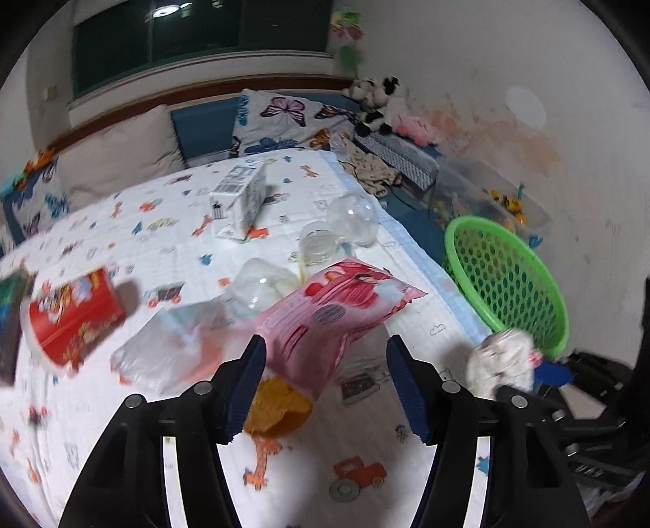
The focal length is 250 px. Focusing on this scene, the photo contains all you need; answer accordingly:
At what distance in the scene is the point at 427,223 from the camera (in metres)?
0.89

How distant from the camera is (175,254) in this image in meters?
0.27

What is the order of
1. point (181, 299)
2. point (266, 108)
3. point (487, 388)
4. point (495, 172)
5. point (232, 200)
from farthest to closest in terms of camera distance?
point (266, 108)
point (495, 172)
point (232, 200)
point (181, 299)
point (487, 388)

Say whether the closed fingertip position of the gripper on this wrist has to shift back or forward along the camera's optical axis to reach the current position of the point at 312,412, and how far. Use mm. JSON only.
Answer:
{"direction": "forward", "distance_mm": 43}

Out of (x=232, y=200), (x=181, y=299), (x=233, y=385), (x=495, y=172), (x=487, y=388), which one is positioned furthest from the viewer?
(x=495, y=172)

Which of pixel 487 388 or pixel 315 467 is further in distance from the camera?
pixel 315 467

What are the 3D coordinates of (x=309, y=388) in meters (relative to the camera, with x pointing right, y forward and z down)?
(-0.007, 0.119, 0.057)

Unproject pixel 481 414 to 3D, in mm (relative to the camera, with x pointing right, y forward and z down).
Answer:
(50, 59, 44)

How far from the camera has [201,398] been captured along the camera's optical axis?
6.8 cm

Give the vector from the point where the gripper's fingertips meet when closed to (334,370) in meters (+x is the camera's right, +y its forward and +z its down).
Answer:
(0.006, -0.001, 0.016)

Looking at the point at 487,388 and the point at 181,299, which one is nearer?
the point at 487,388

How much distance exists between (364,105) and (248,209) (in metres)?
1.23

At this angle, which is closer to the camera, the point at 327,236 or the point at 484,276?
the point at 327,236

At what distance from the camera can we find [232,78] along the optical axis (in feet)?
3.69

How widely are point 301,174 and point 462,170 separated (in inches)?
31.09

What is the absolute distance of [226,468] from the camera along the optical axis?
0.13 m

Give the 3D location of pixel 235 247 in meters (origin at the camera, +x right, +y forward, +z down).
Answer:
(-0.106, 0.285, -0.034)

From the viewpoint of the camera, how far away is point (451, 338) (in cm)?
22.8

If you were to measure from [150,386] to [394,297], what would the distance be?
0.15 metres

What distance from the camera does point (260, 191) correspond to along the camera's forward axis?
328 millimetres

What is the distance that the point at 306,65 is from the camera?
1.39 meters

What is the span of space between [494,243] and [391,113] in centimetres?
96.6

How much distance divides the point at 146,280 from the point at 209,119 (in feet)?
3.33

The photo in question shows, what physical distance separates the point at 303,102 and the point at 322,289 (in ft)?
3.77

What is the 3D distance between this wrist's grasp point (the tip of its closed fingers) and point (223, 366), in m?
0.06

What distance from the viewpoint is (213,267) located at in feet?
0.86

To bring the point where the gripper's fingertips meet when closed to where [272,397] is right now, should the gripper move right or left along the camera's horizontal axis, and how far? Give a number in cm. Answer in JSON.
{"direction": "left", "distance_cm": 3.3}
